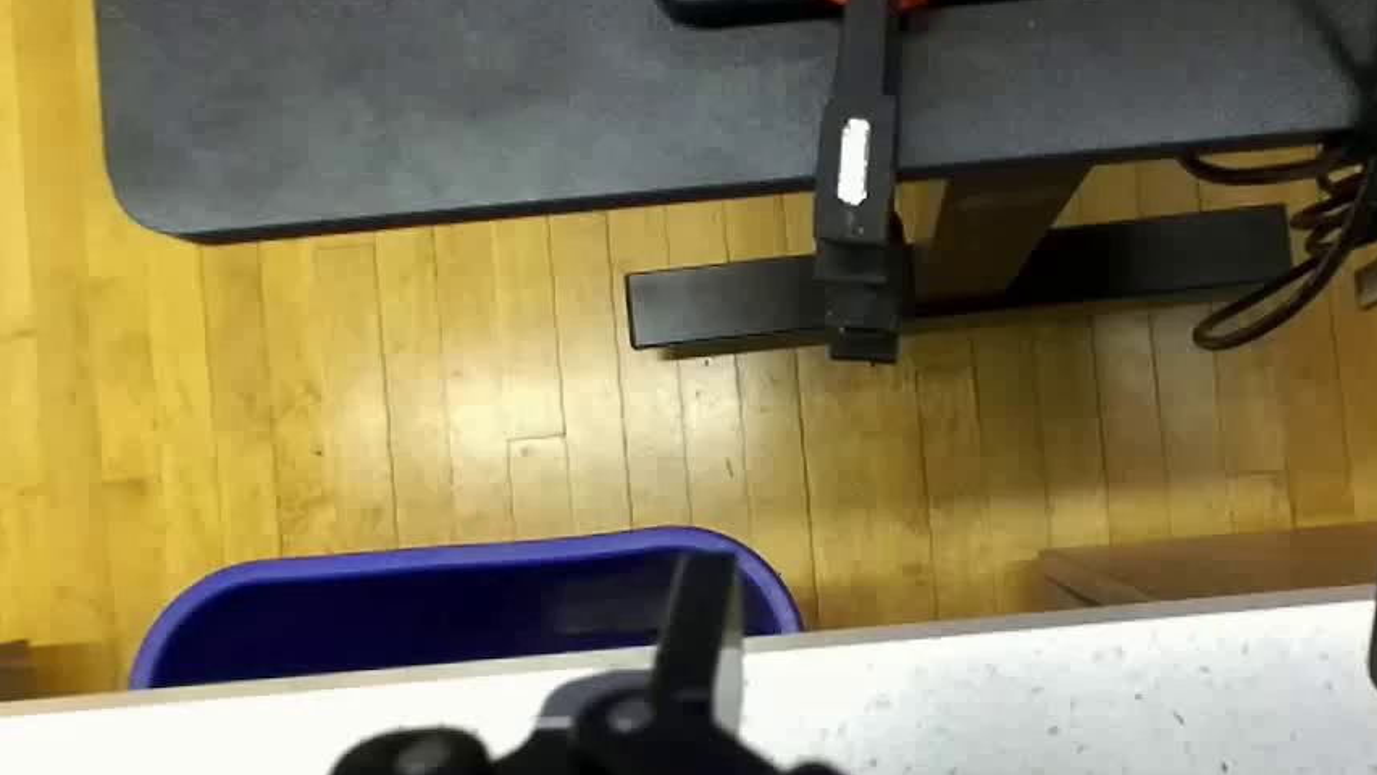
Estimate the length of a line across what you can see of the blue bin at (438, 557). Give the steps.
Actual span ~ 35.8 cm
Edges: (149, 629), (778, 576)
Span in pixels = sqrt((778 - 149)**2 + (629 - 576)**2) = 631 px
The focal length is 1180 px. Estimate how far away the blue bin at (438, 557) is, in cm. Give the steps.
Distance from the camera = focal length * actual span / span in pixels = 1180 * 35.8 / 631 = 66.9 cm
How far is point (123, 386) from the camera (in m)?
1.18
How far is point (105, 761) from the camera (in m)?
0.30
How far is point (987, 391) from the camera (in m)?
1.16
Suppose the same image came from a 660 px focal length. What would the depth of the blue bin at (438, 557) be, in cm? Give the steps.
Distance from the camera = focal length * actual span / span in pixels = 660 * 35.8 / 631 = 37.4 cm
